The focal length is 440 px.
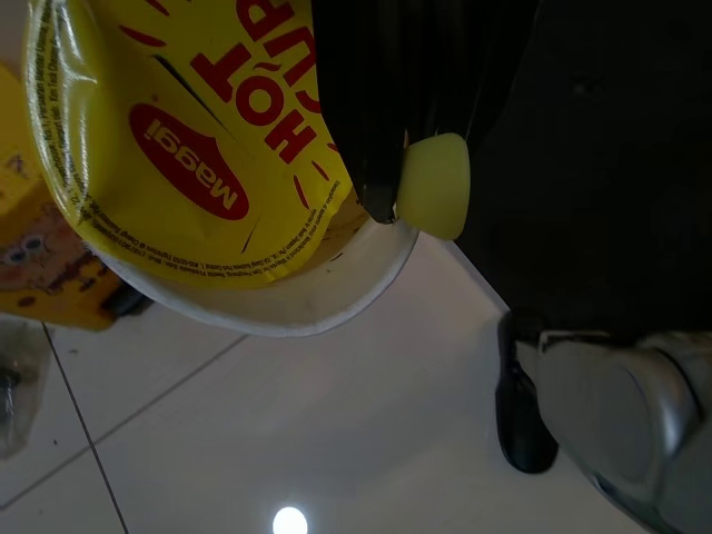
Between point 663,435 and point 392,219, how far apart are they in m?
0.210

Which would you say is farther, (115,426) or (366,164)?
(115,426)

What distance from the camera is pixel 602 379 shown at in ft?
0.873

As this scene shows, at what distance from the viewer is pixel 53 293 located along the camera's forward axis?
0.511 m

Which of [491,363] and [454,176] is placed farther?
[491,363]

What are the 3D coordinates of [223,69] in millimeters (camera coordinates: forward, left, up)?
(107, 33, 50)

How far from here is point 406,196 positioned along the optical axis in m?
0.083

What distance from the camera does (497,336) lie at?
58.4cm

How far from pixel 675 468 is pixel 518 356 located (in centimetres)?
31.8

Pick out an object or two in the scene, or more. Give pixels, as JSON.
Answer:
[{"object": "noodle cup", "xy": [199, 167]}]

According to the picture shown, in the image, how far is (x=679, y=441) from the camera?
0.213 metres

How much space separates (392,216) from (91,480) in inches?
26.47

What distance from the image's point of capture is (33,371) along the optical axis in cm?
63.6

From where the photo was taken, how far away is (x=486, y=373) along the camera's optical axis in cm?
57.4

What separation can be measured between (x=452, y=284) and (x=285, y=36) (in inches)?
20.79

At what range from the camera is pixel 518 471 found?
0.535 m

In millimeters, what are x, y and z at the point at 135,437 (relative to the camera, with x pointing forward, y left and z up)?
(595, 301, -222)

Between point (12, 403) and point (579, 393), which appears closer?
point (579, 393)
